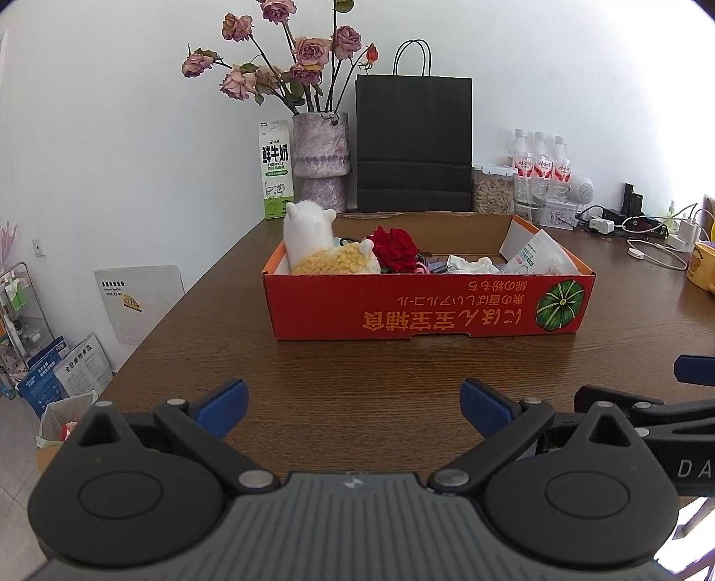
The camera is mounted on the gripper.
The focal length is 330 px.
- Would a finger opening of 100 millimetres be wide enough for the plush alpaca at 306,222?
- Yes.
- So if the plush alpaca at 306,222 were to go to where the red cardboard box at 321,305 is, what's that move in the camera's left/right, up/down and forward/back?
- Right 19 millimetres, down 83 millimetres and back 35 millimetres.
